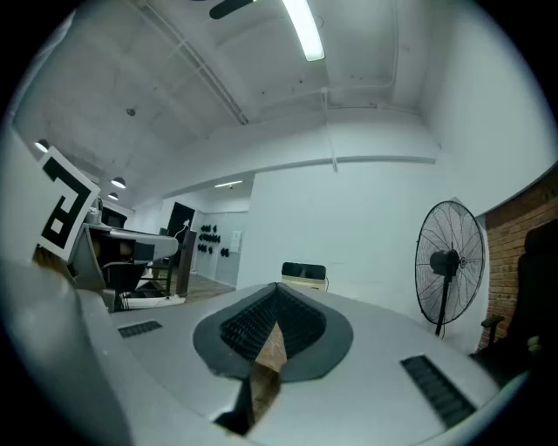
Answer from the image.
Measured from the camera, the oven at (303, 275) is 0.68 meters away.
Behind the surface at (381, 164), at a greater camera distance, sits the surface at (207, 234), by 3.06 meters.
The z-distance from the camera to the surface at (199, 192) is 4.24 meters.
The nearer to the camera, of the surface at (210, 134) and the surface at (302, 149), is the surface at (302, 149).
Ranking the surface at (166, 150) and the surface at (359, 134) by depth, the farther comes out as the surface at (166, 150).
